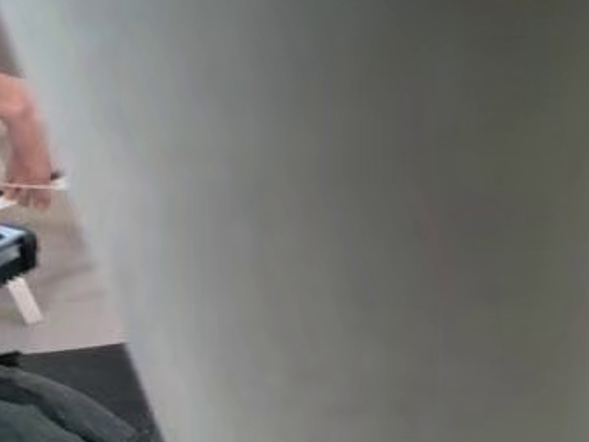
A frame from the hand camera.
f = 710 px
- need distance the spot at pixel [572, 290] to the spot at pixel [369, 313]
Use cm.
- Around 1.4 cm.
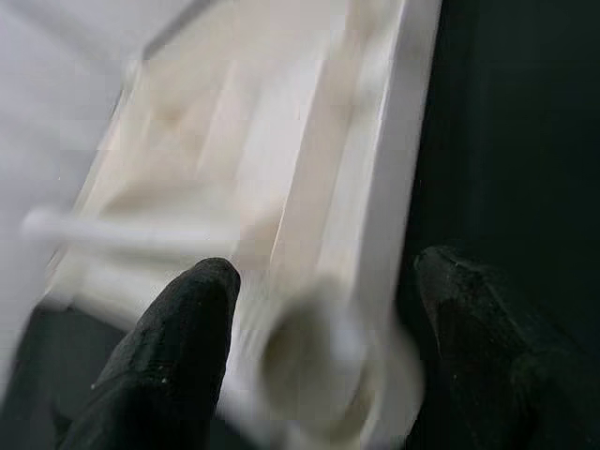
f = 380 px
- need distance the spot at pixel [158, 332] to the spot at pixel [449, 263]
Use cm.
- Around 6.0 cm.
